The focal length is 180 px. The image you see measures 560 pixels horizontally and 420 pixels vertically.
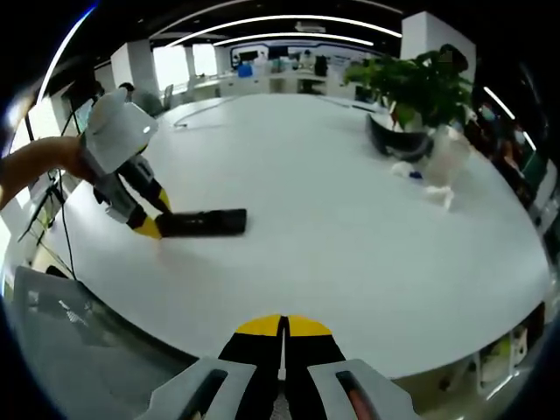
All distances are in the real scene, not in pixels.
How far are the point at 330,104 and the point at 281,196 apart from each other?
69.2cm

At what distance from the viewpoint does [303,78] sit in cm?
213.3

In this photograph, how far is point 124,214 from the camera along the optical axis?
161mm

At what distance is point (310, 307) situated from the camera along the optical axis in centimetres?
17.5

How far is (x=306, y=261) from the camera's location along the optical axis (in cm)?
21.0

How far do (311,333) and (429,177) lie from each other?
426 millimetres

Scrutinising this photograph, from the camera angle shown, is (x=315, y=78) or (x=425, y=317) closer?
(x=425, y=317)

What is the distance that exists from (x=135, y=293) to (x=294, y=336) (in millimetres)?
227

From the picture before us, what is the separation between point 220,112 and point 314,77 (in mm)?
2367

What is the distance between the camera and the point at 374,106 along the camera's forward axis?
2.279ft

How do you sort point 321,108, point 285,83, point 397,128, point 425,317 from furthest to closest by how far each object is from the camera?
point 285,83 > point 321,108 > point 397,128 > point 425,317

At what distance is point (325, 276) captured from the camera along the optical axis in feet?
0.645

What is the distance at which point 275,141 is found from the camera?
0.414 meters

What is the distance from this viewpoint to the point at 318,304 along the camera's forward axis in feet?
0.579

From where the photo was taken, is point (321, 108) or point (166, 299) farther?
point (321, 108)

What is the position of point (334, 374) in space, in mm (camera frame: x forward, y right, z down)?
(50, 20, 55)

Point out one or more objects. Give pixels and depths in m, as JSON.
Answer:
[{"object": "remote", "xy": [203, 221], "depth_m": 0.232}]

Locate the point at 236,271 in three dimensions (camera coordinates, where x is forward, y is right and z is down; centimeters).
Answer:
(20.3, -5.2, 5.3)
